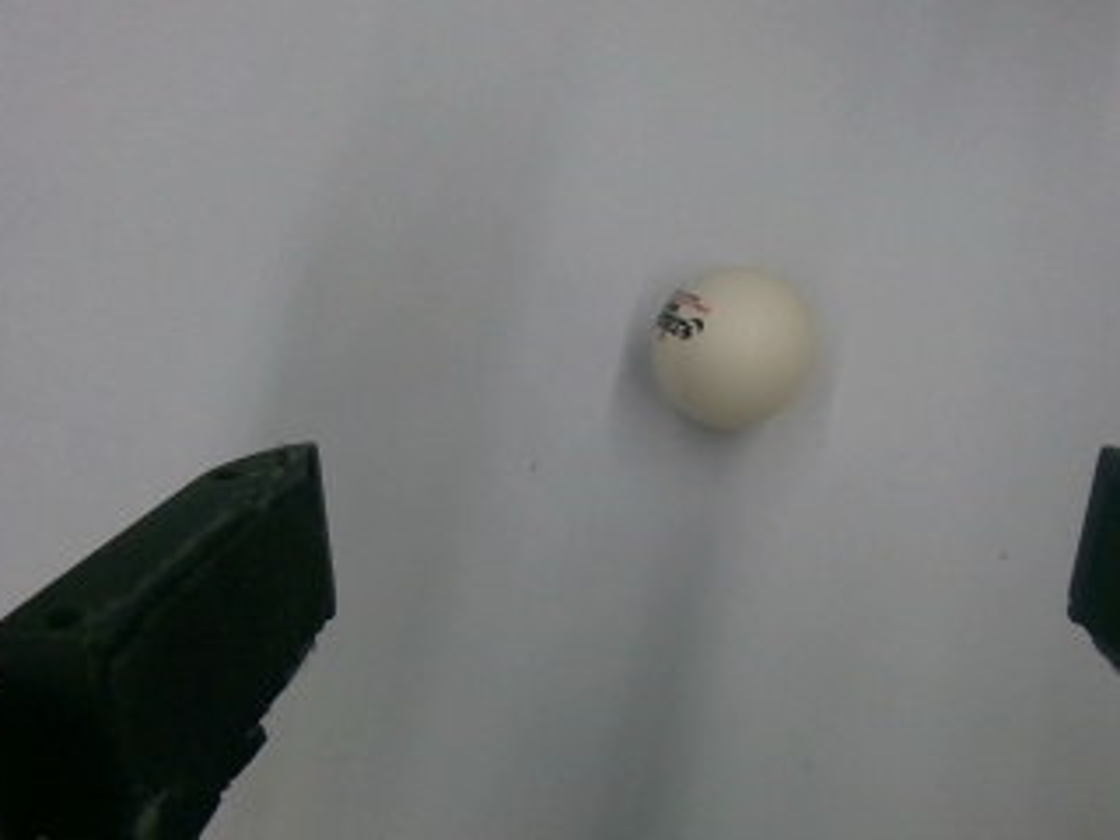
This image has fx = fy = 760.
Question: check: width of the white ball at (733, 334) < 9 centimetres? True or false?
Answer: True.

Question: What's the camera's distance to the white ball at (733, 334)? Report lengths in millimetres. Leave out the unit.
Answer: 176

